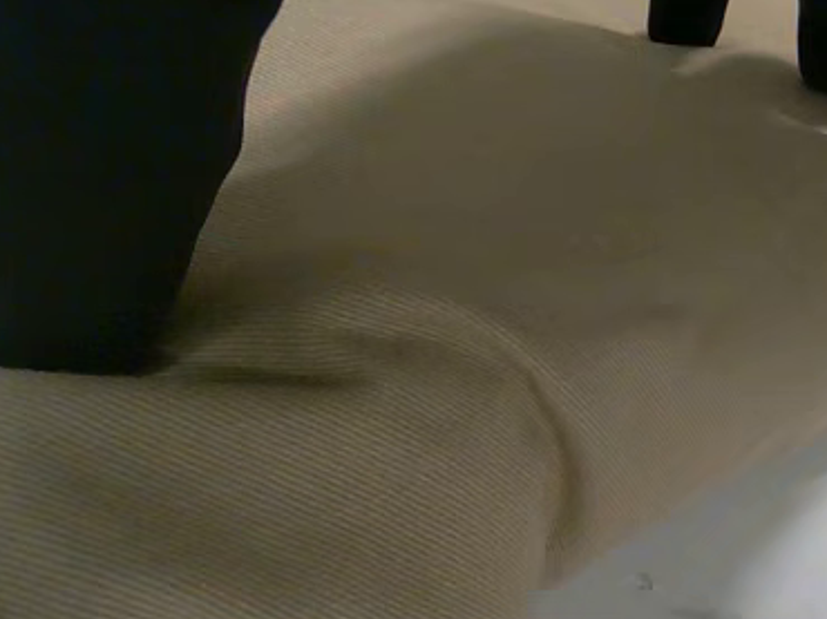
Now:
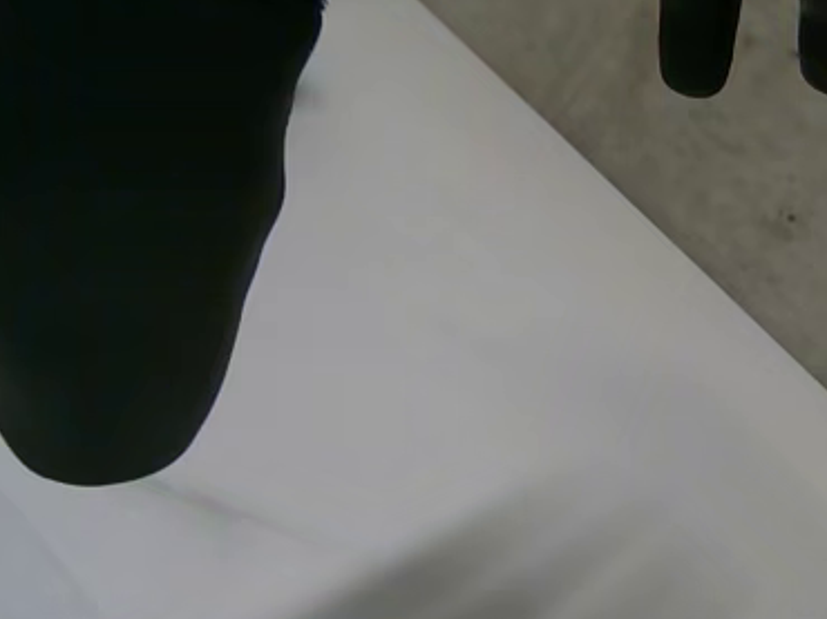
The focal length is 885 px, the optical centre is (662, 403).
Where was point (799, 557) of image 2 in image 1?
out of view
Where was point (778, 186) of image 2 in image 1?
out of view
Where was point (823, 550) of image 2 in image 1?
out of view
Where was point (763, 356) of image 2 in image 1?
out of view
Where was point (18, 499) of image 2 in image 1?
out of view
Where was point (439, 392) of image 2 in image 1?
out of view
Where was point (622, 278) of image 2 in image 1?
out of view
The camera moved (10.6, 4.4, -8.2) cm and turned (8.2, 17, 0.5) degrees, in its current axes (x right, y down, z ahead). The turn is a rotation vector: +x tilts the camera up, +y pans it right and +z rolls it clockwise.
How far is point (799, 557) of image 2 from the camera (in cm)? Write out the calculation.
Match in image 1: out of view, so can't triangulate
Depth by eye: about 44.1 cm
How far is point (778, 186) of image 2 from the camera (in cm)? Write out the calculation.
Match in image 1: out of view, so can't triangulate
Depth by eye: about 67.0 cm
